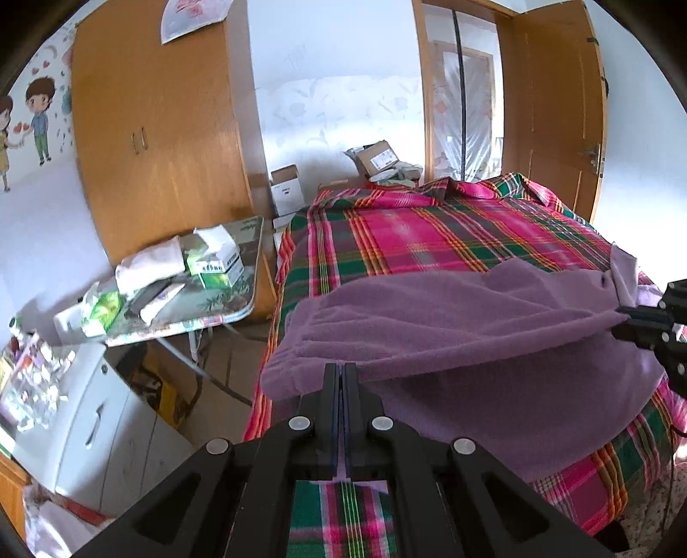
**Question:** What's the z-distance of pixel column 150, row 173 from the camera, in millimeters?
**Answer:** From the lens, pixel column 150, row 173 is about 800 millimeters away.

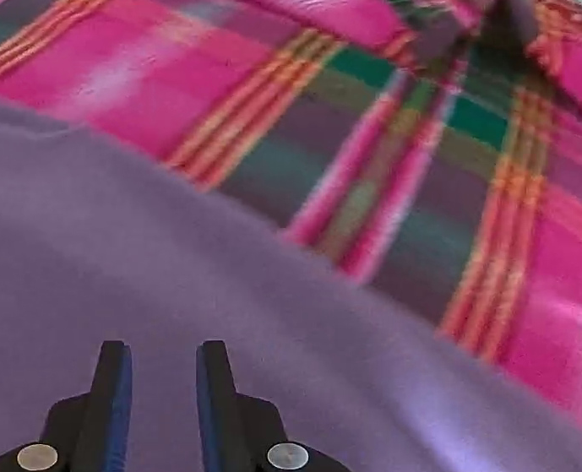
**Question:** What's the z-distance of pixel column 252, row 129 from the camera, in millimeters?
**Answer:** From the lens, pixel column 252, row 129 is about 260 millimeters away.

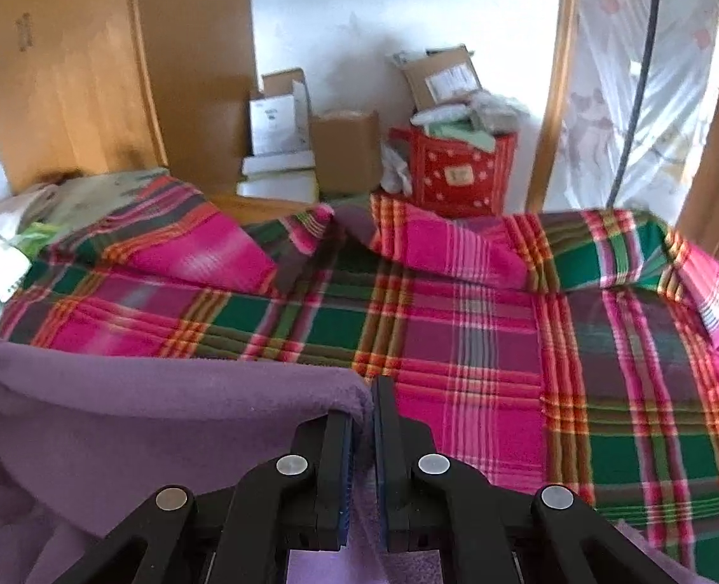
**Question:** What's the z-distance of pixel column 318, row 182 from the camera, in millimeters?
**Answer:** From the lens, pixel column 318, row 182 is about 1156 millimeters away.

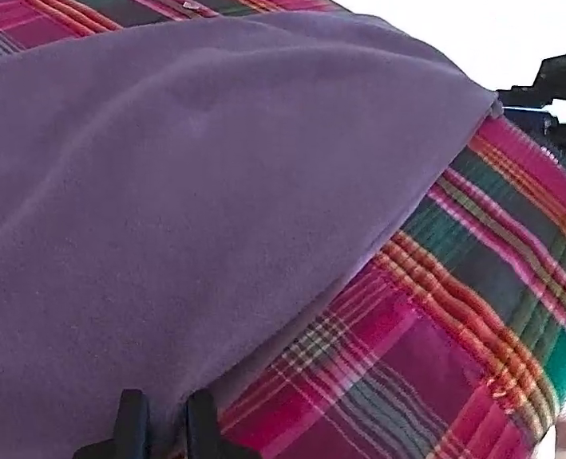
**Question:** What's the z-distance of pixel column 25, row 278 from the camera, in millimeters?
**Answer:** From the lens, pixel column 25, row 278 is about 138 millimeters away.

